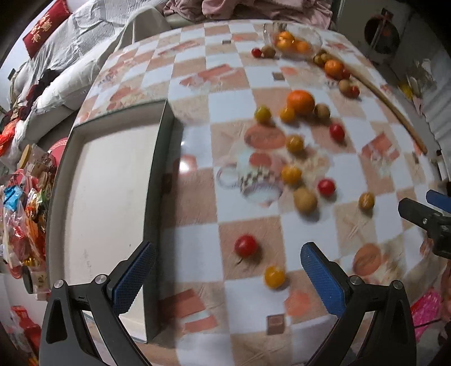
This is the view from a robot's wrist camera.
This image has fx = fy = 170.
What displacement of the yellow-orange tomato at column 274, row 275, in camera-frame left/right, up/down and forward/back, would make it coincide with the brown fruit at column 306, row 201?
32 mm right / 69 mm up / 11 mm forward

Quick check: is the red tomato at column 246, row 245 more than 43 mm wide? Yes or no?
no

